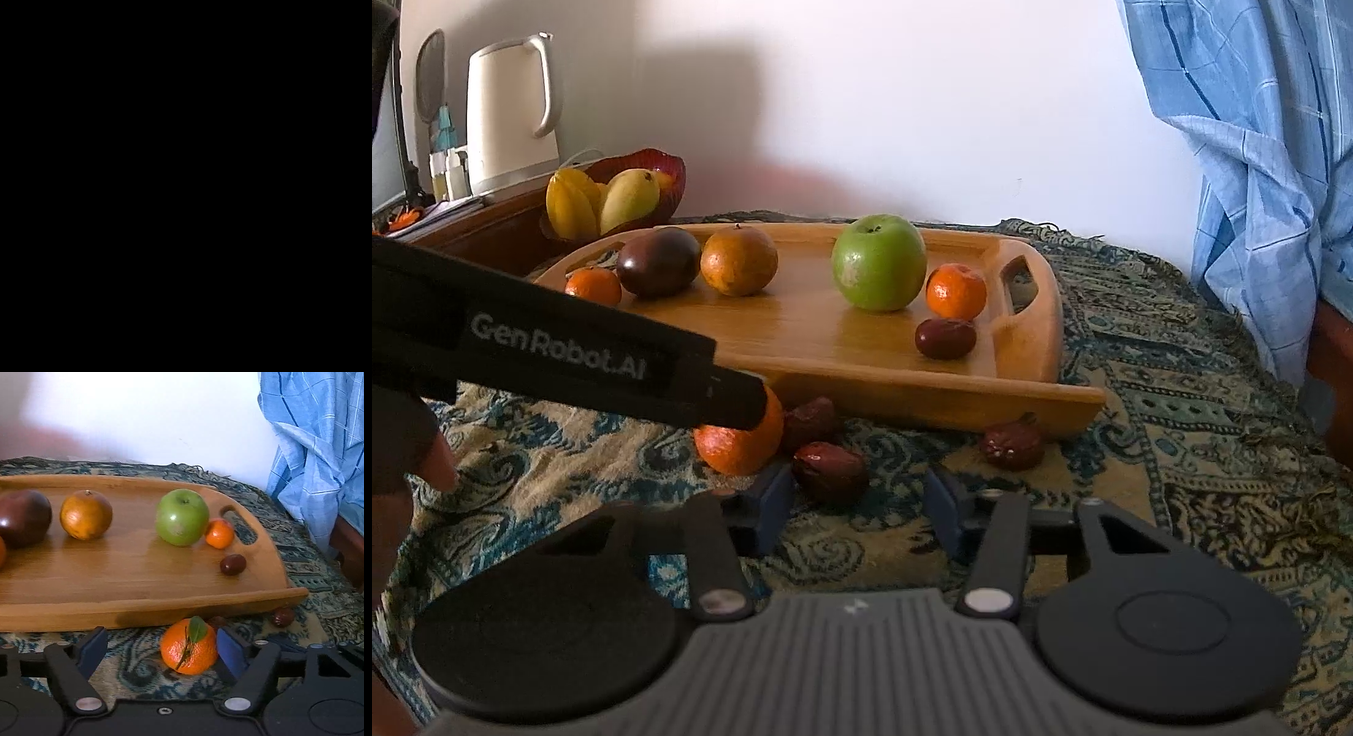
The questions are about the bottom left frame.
Across, is the green apple at (182,516) bigger than 30 millimetres?
A) Yes
B) No
A
For my lab report, what is the width of the date at (232,564)?
A) 85 millimetres
B) 11 millimetres
C) 43 millimetres
D) 21 millimetres
D
Report the depth value at the green apple at (182,516).
A) 455 millimetres
B) 246 millimetres
B
